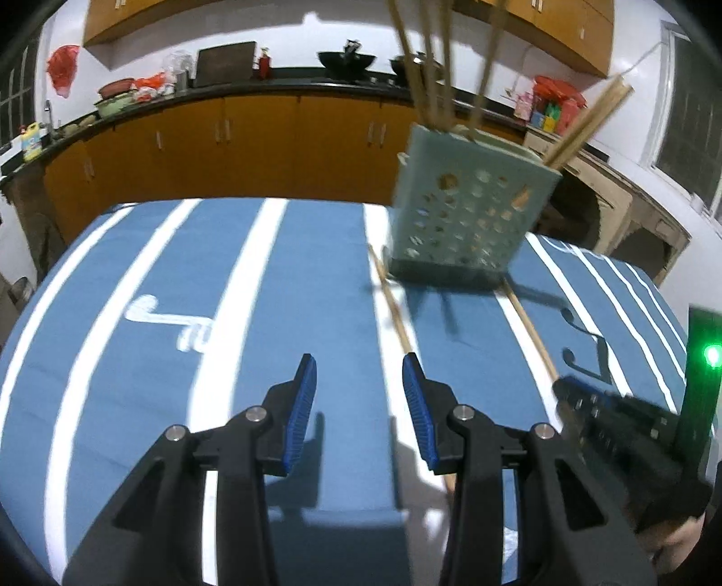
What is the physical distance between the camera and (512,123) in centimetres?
109.5

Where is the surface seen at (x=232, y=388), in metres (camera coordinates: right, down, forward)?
(-0.086, 0.064, 0.165)

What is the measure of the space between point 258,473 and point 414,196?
20.3 centimetres

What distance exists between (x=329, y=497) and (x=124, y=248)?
1.136 feet

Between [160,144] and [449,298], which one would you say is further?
[160,144]

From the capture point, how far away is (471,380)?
0.638 ft

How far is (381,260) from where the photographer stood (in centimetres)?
28.5

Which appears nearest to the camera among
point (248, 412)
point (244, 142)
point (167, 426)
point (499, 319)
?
point (248, 412)

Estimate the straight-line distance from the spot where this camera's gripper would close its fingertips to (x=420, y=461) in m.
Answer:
0.080

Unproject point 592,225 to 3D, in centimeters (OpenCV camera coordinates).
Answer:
(128.0, -38.0, 108.9)

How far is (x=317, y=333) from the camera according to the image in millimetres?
210

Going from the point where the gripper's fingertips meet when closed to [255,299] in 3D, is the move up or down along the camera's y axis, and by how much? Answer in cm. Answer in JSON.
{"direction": "up", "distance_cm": 3.0}

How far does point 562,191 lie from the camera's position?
1.291 metres

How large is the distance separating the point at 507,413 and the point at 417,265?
0.507ft

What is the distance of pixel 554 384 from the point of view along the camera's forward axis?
0.185m

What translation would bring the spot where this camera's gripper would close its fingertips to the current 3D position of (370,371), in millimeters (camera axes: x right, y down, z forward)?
(8, 20, 61)

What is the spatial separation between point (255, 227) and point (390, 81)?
4.500 feet

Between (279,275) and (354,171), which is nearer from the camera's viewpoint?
(279,275)

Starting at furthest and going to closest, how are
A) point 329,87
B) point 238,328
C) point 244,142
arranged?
point 244,142, point 329,87, point 238,328

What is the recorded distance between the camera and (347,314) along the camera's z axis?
22.7cm

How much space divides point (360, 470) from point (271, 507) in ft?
0.188

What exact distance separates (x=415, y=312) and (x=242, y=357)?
0.148 m

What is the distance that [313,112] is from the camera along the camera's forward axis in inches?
42.92

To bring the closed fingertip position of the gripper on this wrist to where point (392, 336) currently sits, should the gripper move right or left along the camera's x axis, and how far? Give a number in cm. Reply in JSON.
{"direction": "right", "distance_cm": 2.6}

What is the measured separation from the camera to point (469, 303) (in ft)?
0.843

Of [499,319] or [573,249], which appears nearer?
[499,319]

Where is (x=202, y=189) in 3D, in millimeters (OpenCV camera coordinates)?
(-894, -590, 1307)
